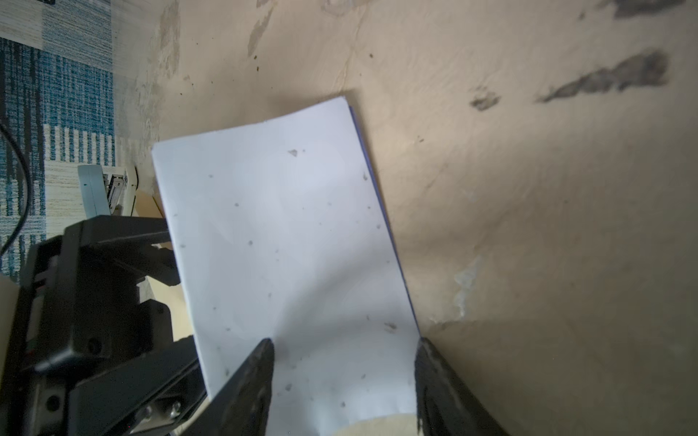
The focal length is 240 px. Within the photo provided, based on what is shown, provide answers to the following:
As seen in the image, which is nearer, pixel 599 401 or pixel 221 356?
pixel 599 401

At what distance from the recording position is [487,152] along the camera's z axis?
84mm

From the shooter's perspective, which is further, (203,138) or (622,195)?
(203,138)

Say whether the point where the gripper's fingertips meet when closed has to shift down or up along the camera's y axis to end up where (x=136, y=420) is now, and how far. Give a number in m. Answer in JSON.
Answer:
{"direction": "down", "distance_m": 0.035}

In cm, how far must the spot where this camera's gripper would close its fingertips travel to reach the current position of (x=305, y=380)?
2.5

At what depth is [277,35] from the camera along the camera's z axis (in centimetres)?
15.7

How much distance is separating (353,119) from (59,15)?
2.749 feet

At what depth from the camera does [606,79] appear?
6.6 cm

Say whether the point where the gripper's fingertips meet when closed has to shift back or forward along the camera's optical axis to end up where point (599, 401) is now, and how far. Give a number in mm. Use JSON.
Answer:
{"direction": "back", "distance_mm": 27}

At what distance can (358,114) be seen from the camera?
11.7 centimetres

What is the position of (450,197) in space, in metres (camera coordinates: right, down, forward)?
(0.039, -0.006, 0.092)

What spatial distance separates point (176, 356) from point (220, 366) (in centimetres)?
3.3

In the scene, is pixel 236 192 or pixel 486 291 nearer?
pixel 486 291

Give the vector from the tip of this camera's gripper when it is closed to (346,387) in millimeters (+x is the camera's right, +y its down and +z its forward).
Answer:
(0, 18, 11)

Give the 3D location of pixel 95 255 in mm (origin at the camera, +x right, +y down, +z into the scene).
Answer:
(-143, 21, 141)

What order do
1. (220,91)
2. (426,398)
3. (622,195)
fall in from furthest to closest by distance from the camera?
1. (220,91)
2. (426,398)
3. (622,195)

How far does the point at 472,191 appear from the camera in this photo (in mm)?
87

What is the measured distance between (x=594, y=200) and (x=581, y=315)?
0.031 metres

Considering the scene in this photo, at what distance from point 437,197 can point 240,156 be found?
0.087 metres

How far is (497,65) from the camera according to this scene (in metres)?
0.081

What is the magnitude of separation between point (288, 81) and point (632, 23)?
0.470 feet

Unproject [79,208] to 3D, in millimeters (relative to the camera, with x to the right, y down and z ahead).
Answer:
(-612, -16, 562)

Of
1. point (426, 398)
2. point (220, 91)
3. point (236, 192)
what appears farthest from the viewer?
point (220, 91)

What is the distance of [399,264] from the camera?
0.345 ft

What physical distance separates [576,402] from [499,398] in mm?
21

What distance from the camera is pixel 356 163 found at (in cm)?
11.4

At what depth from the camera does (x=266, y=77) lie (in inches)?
6.52
